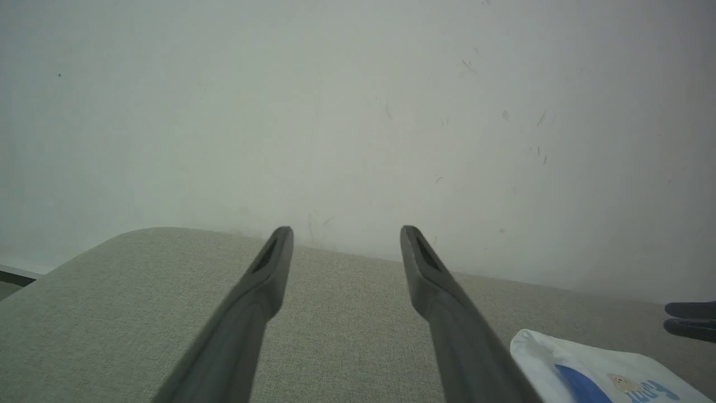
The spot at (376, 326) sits 292 millimeters from the camera.
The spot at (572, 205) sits 522 millimeters from the camera.
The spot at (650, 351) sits 317 millimeters from the camera.
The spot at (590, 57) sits 434 millimeters from the camera.
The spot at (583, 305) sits 402 millimeters from the camera.
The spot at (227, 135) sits 527 millimeters from the camera.
